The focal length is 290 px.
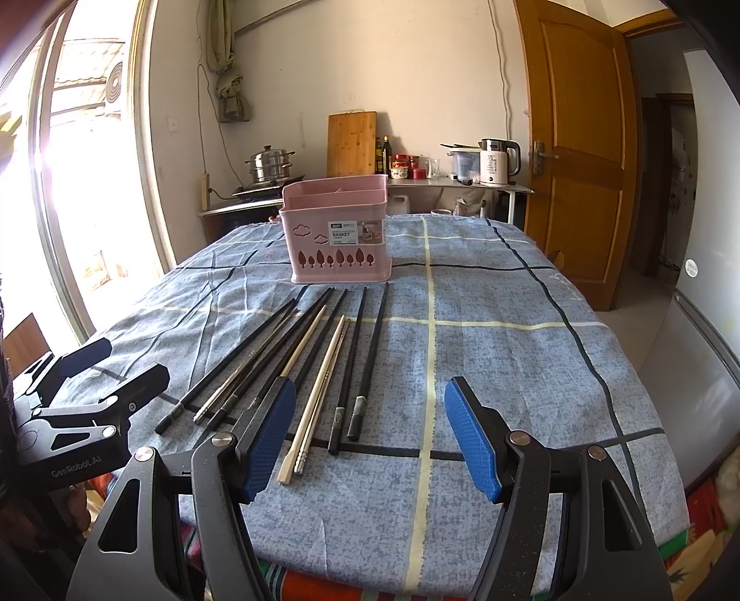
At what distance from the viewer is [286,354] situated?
268 mm

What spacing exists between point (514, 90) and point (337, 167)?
4.140 ft

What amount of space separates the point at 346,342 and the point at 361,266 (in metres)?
0.144

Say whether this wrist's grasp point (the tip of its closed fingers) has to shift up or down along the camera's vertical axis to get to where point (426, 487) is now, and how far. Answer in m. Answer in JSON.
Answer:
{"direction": "down", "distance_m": 0.072}

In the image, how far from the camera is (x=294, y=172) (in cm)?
171.2

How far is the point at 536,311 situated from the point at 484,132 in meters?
1.616

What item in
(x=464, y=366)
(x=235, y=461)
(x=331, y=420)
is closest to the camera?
(x=235, y=461)

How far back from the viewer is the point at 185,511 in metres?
0.122

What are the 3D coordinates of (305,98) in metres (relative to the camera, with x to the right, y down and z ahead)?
(-0.407, -1.371, 1.437)

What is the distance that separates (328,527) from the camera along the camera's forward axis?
129 mm

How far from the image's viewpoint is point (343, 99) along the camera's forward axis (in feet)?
4.660

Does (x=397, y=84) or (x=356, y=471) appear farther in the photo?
(x=397, y=84)

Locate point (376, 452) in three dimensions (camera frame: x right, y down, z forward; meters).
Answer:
(0.006, 0.095, 0.174)

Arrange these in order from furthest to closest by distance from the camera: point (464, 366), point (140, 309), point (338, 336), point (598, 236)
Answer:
point (598, 236), point (140, 309), point (338, 336), point (464, 366)

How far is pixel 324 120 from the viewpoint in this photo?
1.513m

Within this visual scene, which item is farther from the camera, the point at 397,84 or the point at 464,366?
the point at 397,84

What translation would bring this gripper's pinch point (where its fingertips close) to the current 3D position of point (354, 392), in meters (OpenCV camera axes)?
(-0.012, 0.030, 0.095)

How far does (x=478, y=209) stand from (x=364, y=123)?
0.856 metres

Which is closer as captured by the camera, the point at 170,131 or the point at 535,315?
the point at 535,315

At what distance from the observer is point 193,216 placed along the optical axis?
1.394 m

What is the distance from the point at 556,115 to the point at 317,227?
1.475 m

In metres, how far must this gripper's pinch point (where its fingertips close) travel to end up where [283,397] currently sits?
0.044

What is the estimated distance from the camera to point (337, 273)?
401 mm

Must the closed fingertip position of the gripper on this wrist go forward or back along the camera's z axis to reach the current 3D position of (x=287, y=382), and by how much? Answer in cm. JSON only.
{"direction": "back", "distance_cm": 2.1}

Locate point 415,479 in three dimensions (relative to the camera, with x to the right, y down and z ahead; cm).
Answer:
(3.0, 10.5, 15.4)

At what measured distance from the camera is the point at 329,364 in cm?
25.4

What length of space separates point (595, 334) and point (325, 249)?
358 millimetres
